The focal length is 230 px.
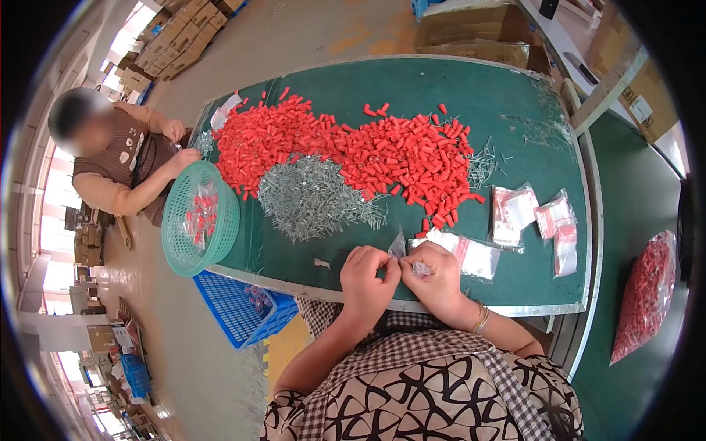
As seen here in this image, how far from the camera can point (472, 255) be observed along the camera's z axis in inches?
13.67

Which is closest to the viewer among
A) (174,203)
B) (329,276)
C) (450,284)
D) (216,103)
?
(450,284)

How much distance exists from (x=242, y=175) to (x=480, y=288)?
558mm

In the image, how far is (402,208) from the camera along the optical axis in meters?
0.394

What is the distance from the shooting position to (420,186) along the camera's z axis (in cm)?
36.8

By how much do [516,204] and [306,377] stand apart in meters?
0.443

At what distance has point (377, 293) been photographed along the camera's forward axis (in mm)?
288

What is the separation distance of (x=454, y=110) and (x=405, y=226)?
0.270 metres

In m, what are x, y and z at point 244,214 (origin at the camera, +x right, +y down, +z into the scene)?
(-0.254, -0.037, 0.490)

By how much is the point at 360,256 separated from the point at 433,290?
110 millimetres

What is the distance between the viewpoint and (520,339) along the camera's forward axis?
262 mm

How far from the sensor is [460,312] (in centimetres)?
28.3

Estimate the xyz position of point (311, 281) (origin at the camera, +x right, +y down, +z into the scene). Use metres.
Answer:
(-0.077, 0.097, 0.421)

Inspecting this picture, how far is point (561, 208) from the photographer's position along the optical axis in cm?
28.9

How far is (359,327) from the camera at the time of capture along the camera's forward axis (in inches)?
11.61

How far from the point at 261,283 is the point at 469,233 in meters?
0.426

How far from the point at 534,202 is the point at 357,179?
337 millimetres

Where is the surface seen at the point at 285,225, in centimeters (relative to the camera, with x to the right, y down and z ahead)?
(-13.6, -1.0, 44.9)

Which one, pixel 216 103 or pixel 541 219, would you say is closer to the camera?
pixel 541 219

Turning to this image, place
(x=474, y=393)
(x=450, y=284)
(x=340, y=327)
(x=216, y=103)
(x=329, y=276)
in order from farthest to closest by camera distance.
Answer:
1. (x=216, y=103)
2. (x=329, y=276)
3. (x=340, y=327)
4. (x=450, y=284)
5. (x=474, y=393)

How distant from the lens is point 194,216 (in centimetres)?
50.3

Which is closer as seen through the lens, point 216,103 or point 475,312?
point 475,312

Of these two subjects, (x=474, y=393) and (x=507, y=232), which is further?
(x=507, y=232)
